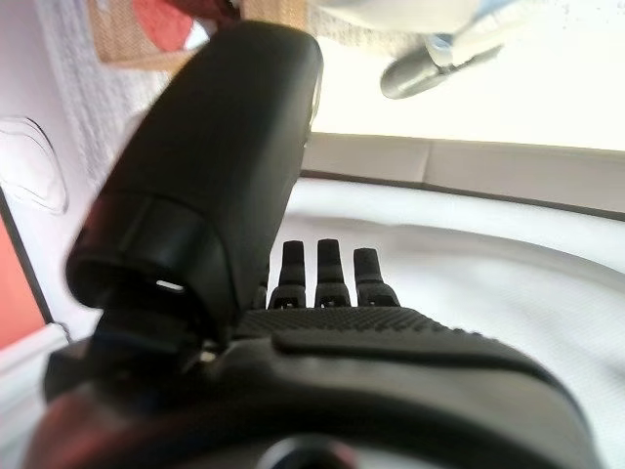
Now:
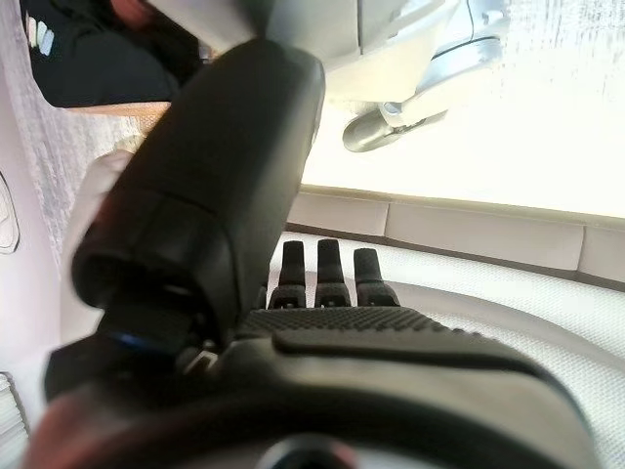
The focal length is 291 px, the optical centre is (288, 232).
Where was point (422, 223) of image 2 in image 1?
[466, 167]
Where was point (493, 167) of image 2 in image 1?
[551, 106]
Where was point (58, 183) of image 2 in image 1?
[99, 146]
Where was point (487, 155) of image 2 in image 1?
[545, 93]
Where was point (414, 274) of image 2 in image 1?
[454, 218]
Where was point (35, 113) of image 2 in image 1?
[75, 77]
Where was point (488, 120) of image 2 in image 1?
[549, 51]
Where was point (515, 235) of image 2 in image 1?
[571, 179]
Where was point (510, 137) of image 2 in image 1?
[573, 70]
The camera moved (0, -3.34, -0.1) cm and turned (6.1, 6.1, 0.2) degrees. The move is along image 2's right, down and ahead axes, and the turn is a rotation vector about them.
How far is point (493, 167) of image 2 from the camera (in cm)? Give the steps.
In image 1: (551, 106)
Lens distortion: small
With the camera's turn undone = (551, 106) rotated by (-6.1, -6.1, -0.2) degrees = (491, 149)
Shift in y = 149 − 167 = -18 px
Pixels from centre = 149 − 232 = -83 px
Depth = (focal length × move down − pixels from centre × move ahead) ÷ shift = (291 × (-3.34) − (-83) × (-0.1)) ÷ (-18) = (-971.94 − 8.3) ÷ (-18) = -980.24 ÷ (-18) = 54.5 cm
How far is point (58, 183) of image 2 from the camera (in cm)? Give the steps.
In image 1: (99, 146)
Lens distortion: small
With the camera's turn undone = (99, 146) rotated by (-6.1, -6.1, -0.2) degrees = (57, 174)
Shift in y = 174 − 183 = -9 px, too small to triangulate
Depth ≈ 124.7 cm
